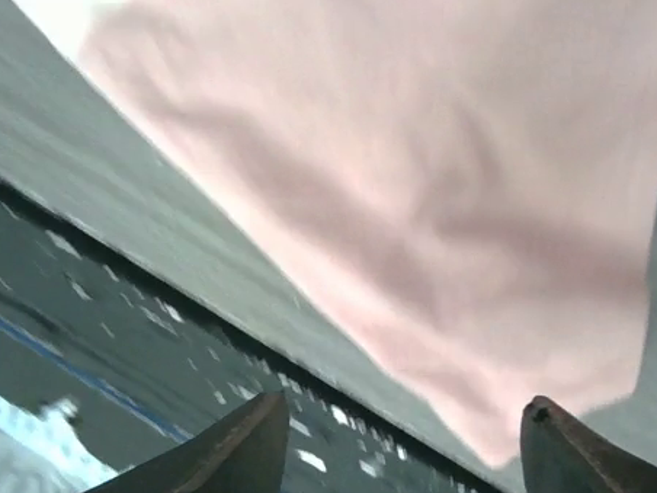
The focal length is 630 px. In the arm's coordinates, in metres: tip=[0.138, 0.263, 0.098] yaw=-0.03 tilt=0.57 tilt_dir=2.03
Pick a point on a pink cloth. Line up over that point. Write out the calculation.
Pink cloth: at (413, 119)
Spot straight below the gripper: (472, 295)
Offset right in the image: about -0.020 m
Offset up in the image: about 0.060 m
Image right, in the arm's axes = (cos(yaw), sin(yaw)) = (cos(-0.03), sin(-0.03)) = (1.000, -0.030)
Image up, in the arm's axes = (-sin(yaw), cos(yaw)) = (0.030, 1.000)
Move = offset right * image right + offset up * image up = -0.020 * (1.000, -0.030) + 0.060 * (0.030, 1.000) = (-0.018, 0.061) m
Goal = tip + move = (0.138, 0.263) + (-0.018, 0.061) = (0.120, 0.324) m
Length of the move = sqrt((-0.018)^2 + 0.061^2) = 0.064 m
Already lined up (within 0.02 m)? 0.064 >= 0.02, so no
